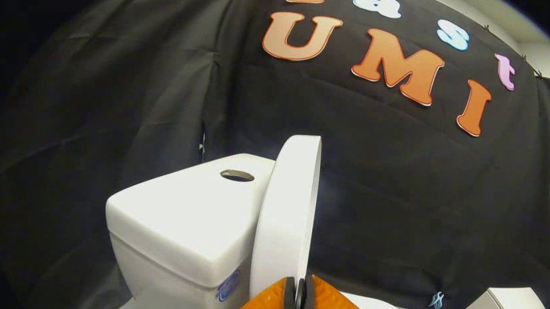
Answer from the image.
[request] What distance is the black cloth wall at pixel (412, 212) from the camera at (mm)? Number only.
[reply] 841
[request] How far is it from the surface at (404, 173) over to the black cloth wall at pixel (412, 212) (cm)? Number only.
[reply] 22.7
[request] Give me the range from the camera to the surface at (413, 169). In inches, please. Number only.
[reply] 32.7
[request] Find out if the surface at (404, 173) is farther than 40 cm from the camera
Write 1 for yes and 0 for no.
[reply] 1
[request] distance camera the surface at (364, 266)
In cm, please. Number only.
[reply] 92.7
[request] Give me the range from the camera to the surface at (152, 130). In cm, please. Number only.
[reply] 84.9
